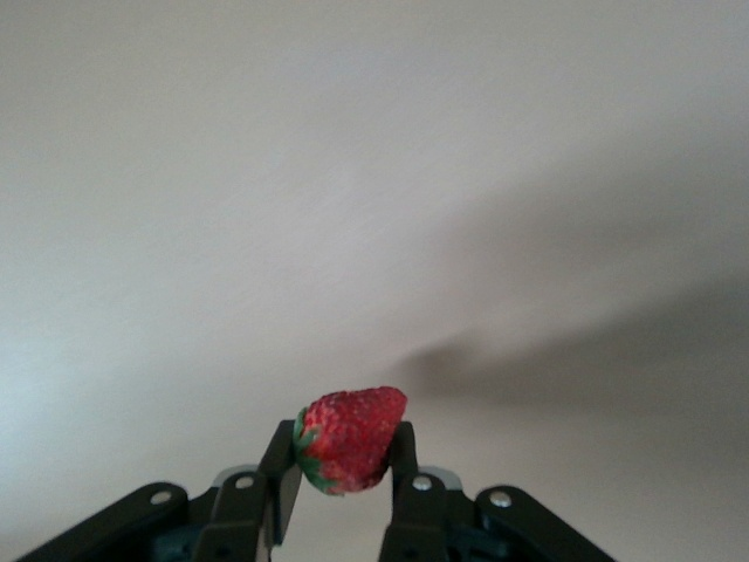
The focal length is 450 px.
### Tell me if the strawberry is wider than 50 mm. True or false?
false

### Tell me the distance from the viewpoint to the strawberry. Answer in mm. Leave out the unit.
136

